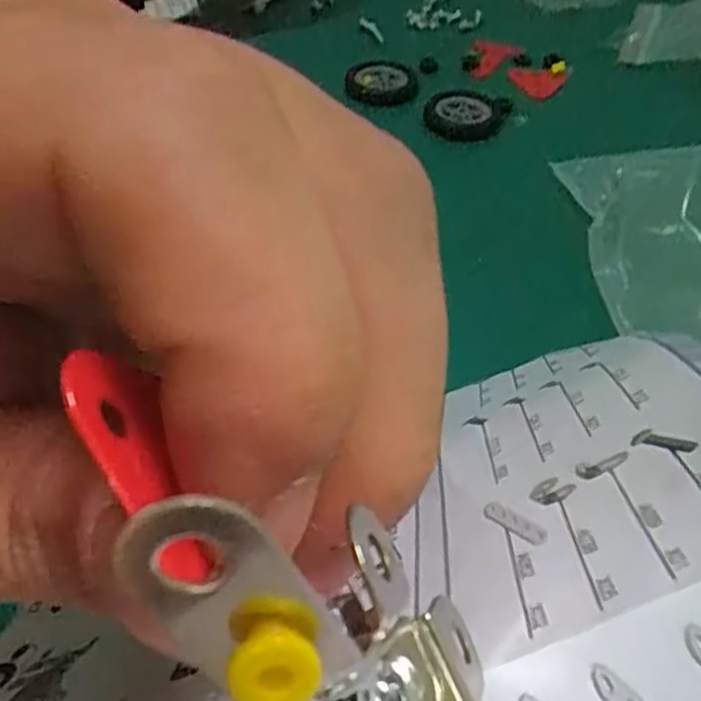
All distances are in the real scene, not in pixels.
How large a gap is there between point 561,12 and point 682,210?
0.209 m

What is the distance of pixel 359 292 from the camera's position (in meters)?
0.070

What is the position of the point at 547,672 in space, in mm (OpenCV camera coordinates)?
(20, 32, 74)

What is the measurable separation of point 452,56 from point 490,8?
0.063 m

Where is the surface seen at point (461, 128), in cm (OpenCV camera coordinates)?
(5.5, -11.1, 37.2)

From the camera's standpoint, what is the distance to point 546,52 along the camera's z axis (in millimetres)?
416

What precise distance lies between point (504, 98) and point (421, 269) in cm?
33.3

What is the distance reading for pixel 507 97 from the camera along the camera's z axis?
381 millimetres

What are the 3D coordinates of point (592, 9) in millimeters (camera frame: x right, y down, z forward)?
(147, -208, 453)

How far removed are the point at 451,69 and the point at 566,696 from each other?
1.257ft

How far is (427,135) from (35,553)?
33.1cm

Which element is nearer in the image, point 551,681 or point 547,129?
point 551,681

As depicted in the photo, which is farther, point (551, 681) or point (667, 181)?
point (667, 181)

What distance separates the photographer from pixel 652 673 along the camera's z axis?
2.76 inches

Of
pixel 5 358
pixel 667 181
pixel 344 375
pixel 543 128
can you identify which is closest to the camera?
pixel 344 375

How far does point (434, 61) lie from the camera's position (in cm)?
41.2

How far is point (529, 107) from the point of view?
38.3cm

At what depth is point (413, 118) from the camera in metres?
0.380

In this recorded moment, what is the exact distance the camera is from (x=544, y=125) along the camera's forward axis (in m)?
0.374

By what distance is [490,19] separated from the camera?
0.450 meters

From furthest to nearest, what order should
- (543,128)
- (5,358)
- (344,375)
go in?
1. (543,128)
2. (5,358)
3. (344,375)

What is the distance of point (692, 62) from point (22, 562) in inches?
17.23

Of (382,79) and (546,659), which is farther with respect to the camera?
(382,79)
